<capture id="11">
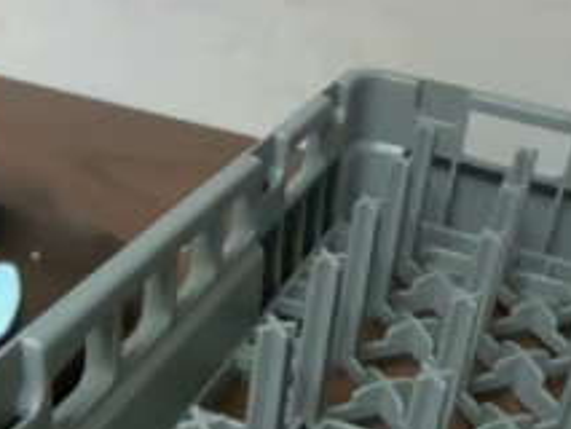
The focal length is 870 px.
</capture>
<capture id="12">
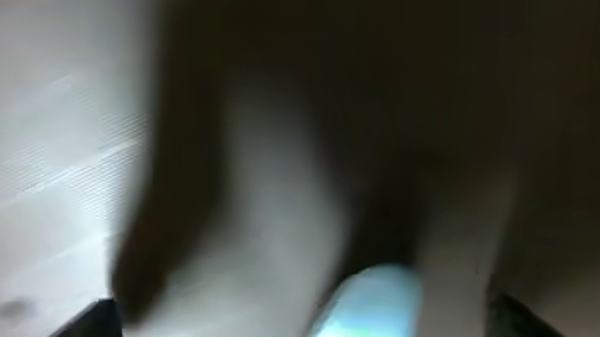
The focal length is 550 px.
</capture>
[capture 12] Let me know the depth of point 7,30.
8.0 cm

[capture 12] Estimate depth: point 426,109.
8.3 cm

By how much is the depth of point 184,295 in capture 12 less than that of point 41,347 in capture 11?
14.7 cm

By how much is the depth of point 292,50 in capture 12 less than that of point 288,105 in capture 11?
56.8 cm

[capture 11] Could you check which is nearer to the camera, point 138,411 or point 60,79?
point 138,411

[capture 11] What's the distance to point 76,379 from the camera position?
31.0 cm

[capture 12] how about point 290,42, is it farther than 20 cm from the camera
no

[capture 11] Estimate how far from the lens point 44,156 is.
59.2 cm

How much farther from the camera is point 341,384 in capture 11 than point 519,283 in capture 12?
29.5 cm

